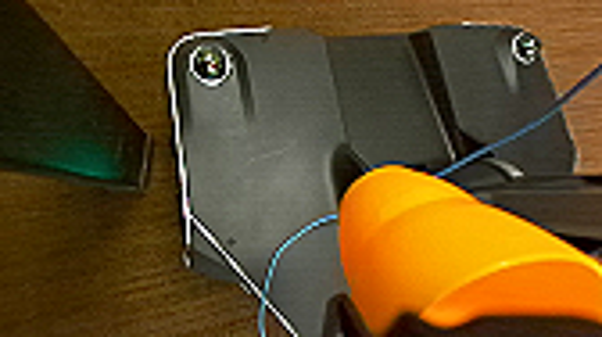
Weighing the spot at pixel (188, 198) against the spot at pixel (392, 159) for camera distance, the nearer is the spot at pixel (188, 198).
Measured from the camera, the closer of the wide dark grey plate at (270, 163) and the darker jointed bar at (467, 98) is the wide dark grey plate.
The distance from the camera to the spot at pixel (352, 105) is 515 millimetres.
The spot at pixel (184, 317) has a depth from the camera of 636 millimetres.
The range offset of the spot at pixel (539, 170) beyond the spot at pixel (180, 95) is 115 millimetres.
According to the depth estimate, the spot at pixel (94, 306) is 602 millimetres from the camera.
